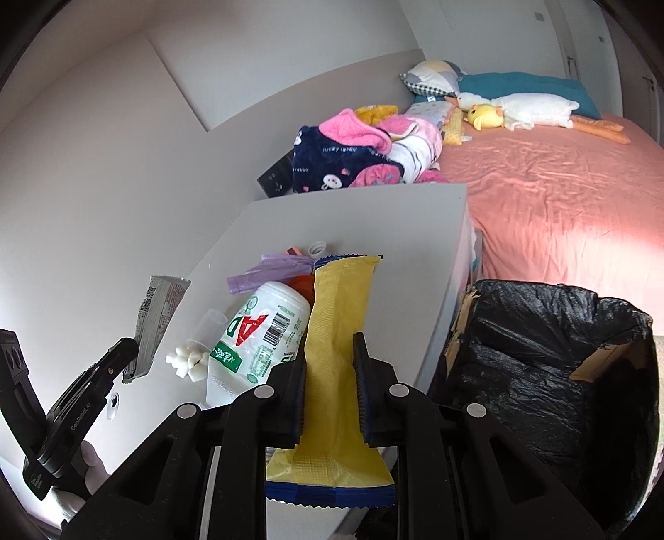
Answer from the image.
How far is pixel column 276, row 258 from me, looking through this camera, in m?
0.334 m.
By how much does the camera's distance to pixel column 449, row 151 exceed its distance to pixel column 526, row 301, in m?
0.649 m.
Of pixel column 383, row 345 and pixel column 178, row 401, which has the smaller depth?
Pixel column 383, row 345.
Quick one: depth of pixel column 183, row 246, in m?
0.479 m.
